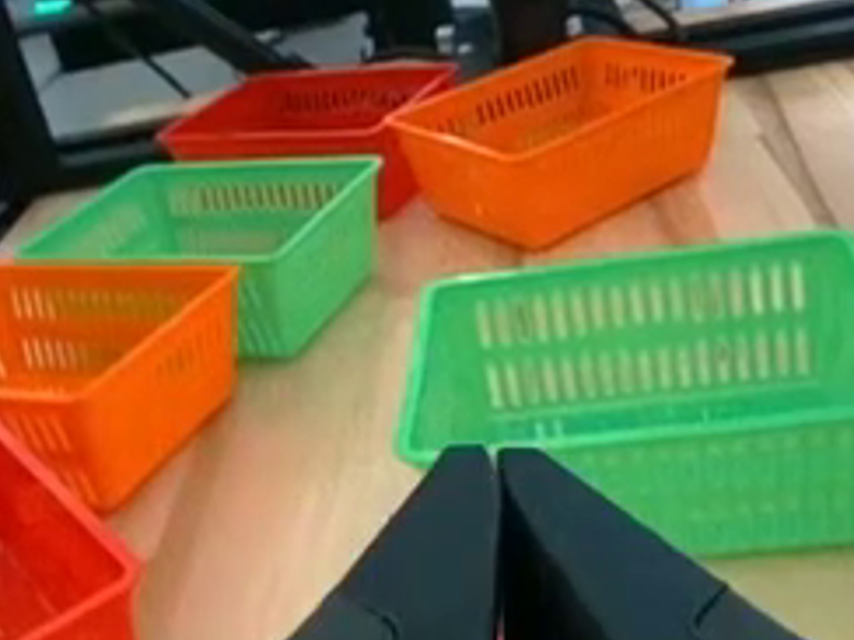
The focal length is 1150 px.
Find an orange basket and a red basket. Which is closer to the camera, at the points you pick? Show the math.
Orange basket: pixel (526, 176), depth ≈ 52.1 cm
Red basket: pixel (278, 106), depth ≈ 70.5 cm
Depths: 52.1 < 70.5
Answer: orange basket
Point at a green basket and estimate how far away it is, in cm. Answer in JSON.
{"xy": [712, 372], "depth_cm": 40.5}
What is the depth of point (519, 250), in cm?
55.4
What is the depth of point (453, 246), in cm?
57.3
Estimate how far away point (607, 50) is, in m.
0.645
